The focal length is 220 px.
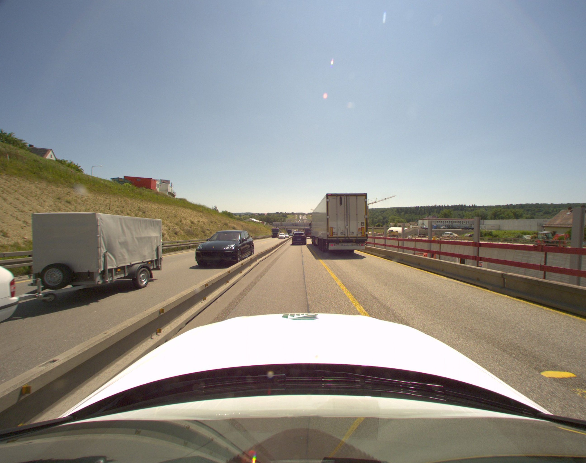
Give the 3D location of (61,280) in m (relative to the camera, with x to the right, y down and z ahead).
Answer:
(-4.33, 0.92, 4.03)

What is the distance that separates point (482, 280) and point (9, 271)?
10.0 m

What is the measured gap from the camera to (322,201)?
1632cm

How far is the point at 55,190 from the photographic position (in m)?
18.6

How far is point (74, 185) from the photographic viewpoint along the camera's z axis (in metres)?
21.3

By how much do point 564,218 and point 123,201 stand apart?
93.9m

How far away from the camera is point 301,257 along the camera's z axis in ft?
43.1

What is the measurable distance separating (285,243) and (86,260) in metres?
25.8

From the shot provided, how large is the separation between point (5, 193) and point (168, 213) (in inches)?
738

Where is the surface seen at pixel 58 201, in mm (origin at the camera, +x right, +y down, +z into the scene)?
(-18974, -2292, 17471)

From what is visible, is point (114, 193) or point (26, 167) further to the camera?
point (114, 193)

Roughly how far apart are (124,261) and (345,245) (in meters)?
11.0

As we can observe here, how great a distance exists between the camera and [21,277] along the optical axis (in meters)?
3.42

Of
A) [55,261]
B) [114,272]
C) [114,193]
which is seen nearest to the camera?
[55,261]

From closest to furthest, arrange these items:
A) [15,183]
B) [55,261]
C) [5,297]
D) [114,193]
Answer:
[5,297]
[55,261]
[15,183]
[114,193]

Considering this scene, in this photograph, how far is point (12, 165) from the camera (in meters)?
17.8

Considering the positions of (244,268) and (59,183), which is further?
(59,183)

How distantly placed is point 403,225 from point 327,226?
14.1 meters

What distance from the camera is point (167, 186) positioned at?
75.6 meters

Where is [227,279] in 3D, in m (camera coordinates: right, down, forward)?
(-1.96, 1.38, 6.15)

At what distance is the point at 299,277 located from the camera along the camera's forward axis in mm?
7433

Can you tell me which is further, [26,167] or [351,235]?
[26,167]

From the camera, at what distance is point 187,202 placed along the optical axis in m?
48.6
